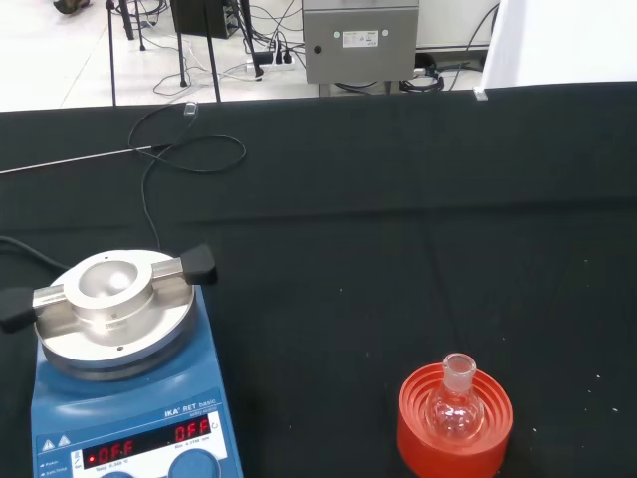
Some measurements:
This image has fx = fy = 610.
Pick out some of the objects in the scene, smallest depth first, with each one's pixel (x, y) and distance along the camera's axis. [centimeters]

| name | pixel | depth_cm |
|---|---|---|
| red plastic flask holder | [428, 455] | 49.9 |
| blue magnetic hotplate stirrer | [128, 383] | 53.5 |
| gray metal control box | [346, 41] | 242.8 |

